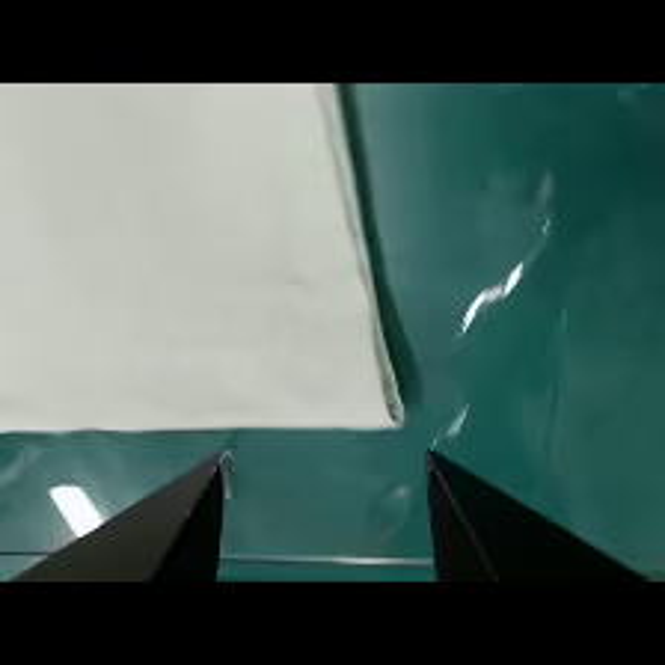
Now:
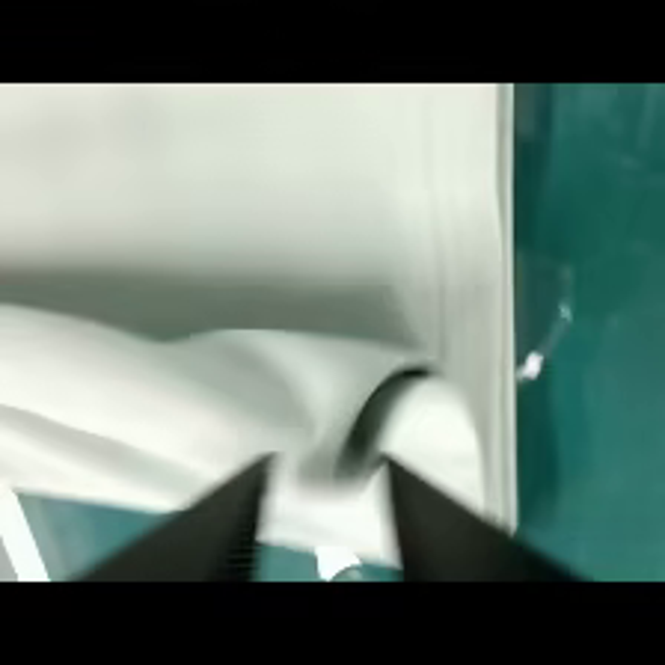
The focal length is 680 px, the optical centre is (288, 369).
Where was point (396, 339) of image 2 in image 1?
out of view
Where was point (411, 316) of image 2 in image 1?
out of view
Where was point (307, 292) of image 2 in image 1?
out of view
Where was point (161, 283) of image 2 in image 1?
out of view
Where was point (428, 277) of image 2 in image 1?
out of view
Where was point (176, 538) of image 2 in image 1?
on the gripper
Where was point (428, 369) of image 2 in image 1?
out of view
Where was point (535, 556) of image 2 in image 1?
on the gripper
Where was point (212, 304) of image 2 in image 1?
out of view
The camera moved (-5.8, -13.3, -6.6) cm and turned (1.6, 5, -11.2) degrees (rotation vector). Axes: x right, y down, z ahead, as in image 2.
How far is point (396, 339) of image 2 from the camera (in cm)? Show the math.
Match in image 1: out of view, so can't triangulate
Estimated depth ≈ 25.4 cm
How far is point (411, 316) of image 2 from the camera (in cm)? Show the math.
Match in image 1: out of view, so can't triangulate
Estimated depth ≈ 24.8 cm
